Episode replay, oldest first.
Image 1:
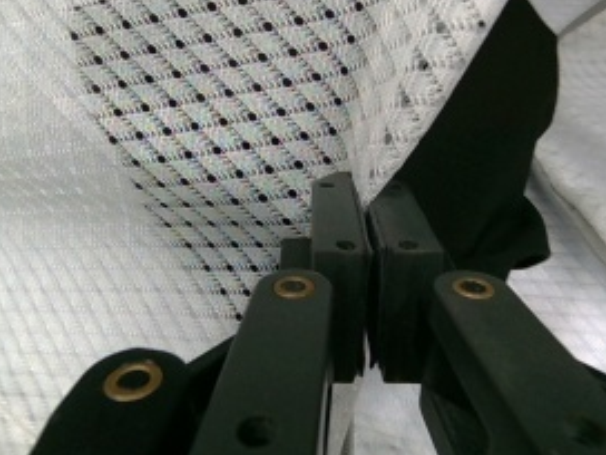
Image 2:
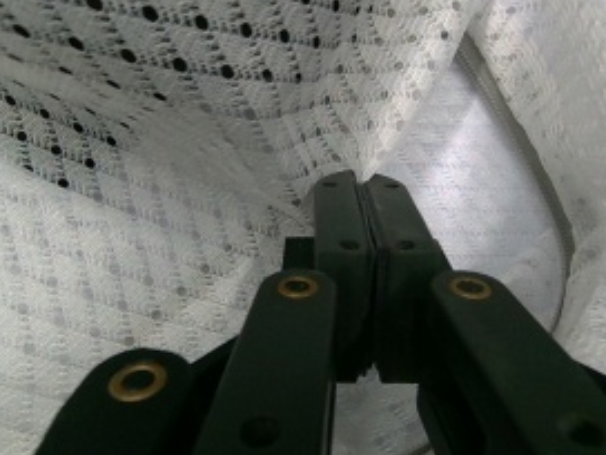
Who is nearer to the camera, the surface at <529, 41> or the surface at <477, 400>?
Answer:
Between the surface at <529, 41> and the surface at <477, 400>, the one that comes first in depth is the surface at <477, 400>.
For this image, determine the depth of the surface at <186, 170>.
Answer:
The surface at <186, 170> has a depth from the camera of 0.114 m.
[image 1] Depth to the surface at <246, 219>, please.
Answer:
The z-distance from the camera to the surface at <246, 219> is 0.138 m.
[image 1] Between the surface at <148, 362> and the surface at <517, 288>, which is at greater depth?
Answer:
Of the pair the surface at <148, 362> and the surface at <517, 288>, the one farther out is the surface at <517, 288>.
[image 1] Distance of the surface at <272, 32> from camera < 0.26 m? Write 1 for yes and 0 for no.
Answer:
1
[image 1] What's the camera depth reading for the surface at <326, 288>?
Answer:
The depth of the surface at <326, 288> is 0.071 m.
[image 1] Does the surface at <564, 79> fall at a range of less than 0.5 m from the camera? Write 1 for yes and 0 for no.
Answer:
1
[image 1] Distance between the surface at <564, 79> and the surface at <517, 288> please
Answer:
The segment joining the surface at <564, 79> and the surface at <517, 288> has a length of 0.101 m.
